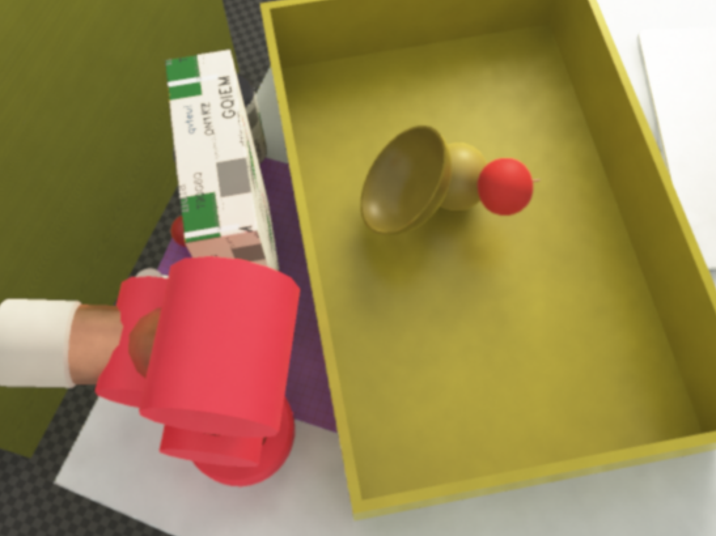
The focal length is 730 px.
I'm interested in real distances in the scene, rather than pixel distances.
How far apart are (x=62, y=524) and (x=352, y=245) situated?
0.88m

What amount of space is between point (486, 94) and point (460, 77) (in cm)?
4.3

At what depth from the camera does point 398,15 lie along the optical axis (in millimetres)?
938

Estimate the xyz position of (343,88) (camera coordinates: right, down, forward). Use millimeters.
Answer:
(-19, -242, 977)

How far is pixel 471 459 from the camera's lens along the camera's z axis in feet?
2.61

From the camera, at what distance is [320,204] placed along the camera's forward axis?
91.1 cm

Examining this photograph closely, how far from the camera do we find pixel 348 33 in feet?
3.12

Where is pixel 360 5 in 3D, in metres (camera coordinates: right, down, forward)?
(0.003, -0.328, 0.908)

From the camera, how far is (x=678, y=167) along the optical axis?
0.92m

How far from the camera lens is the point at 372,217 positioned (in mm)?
863

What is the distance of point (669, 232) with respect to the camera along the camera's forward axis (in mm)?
796

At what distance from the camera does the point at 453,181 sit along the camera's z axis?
0.84m

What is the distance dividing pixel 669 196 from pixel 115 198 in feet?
3.25

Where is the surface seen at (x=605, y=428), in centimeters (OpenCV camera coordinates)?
(27.0, 17.5, 80.8)

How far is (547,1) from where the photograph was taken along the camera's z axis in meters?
0.97
